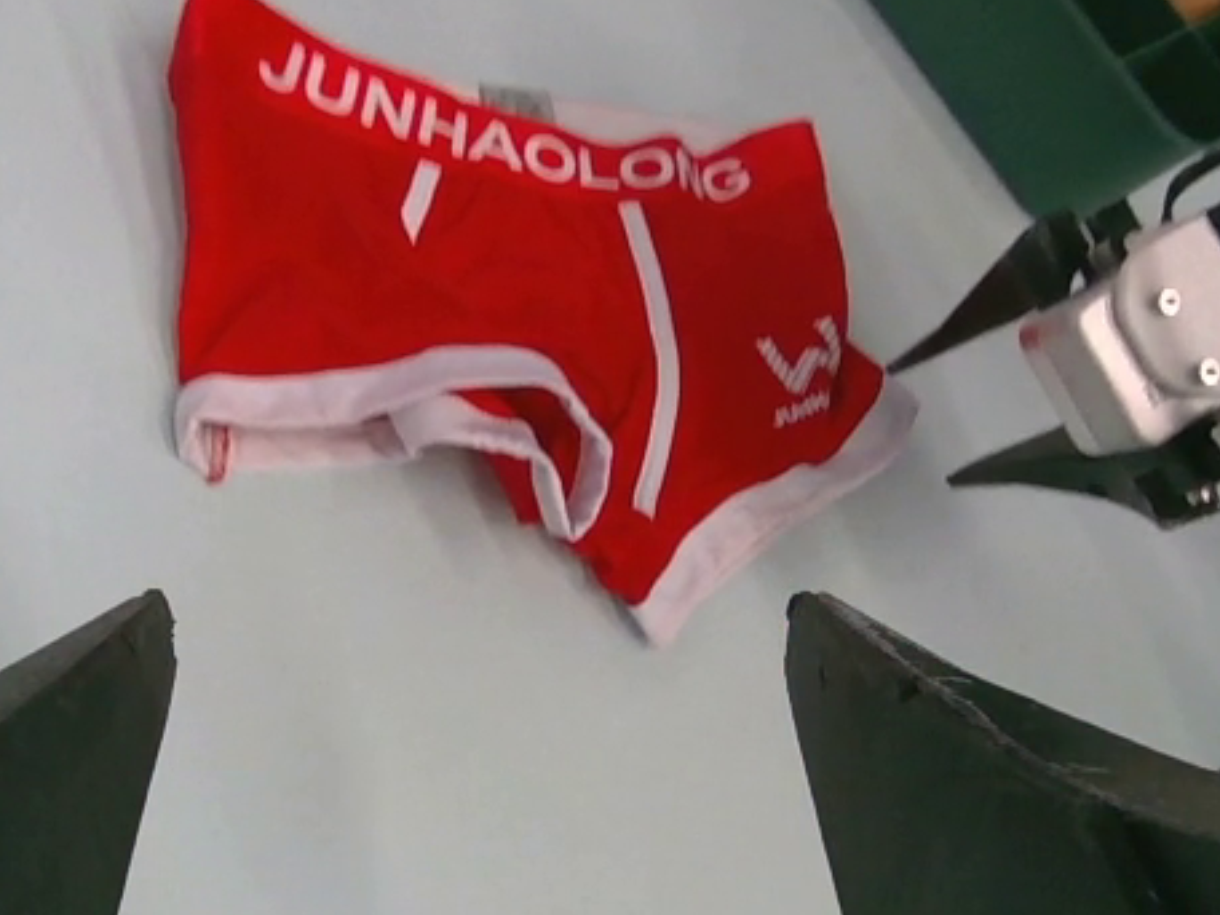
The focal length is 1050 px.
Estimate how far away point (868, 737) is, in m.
0.118
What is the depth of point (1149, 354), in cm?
25.5
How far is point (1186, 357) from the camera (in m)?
0.254
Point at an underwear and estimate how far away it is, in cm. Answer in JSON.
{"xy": [581, 292], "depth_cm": 42.6}
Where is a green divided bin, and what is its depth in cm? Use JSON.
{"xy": [1071, 70], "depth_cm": 49.8}
